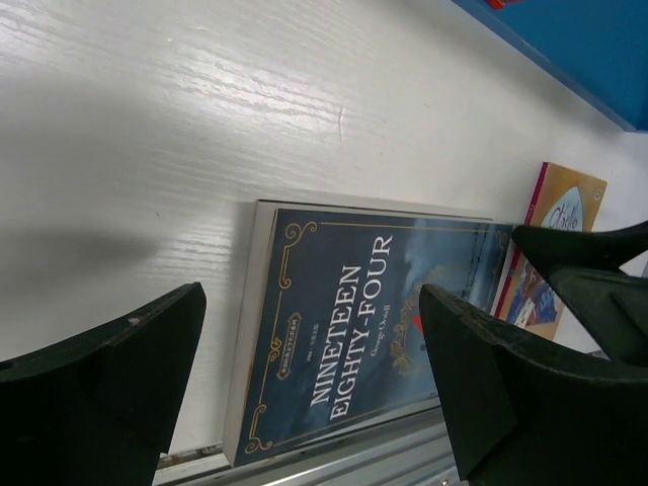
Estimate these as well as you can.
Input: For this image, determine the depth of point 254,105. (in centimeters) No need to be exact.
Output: 18 cm
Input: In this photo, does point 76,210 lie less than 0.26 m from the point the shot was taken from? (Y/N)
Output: Y
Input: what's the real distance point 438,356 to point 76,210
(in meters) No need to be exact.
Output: 0.14 m
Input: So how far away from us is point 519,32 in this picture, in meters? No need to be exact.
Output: 0.25 m
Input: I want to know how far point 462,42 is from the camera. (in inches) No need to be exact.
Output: 9 in
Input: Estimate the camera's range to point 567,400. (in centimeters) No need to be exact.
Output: 6 cm
